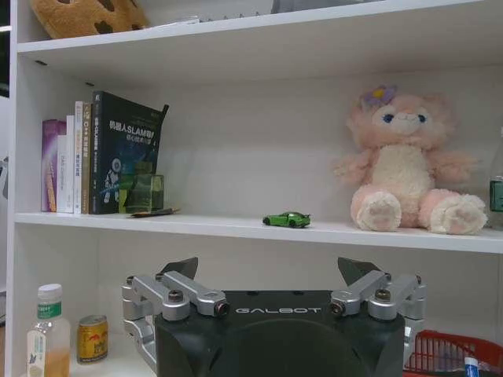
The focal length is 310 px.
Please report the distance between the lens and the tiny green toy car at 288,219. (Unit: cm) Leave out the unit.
49.7
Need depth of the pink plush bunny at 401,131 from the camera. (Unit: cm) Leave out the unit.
54.5
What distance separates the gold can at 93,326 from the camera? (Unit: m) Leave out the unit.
0.696
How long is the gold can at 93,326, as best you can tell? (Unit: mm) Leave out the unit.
99
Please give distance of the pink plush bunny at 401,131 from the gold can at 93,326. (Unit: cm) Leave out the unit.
76.2
